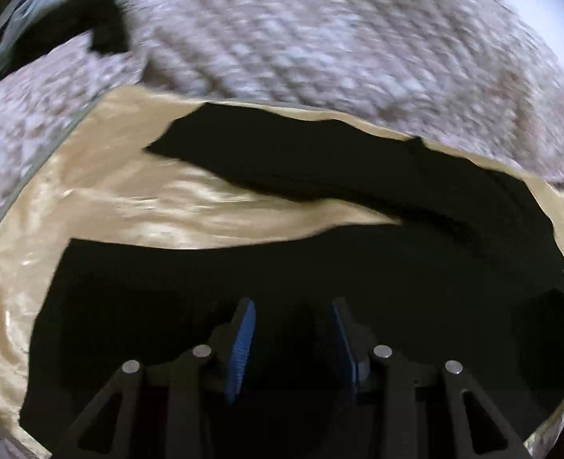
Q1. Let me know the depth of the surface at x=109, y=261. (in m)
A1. ~0.143 m.

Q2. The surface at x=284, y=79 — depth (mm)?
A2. ~359 mm.

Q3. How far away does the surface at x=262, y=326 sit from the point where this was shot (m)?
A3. ~0.130 m.

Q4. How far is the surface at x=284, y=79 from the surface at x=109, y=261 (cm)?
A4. ~37.3 cm.

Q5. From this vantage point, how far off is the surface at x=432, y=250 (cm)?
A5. ~17.8 cm.

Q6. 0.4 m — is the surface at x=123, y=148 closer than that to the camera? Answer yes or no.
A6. Yes.

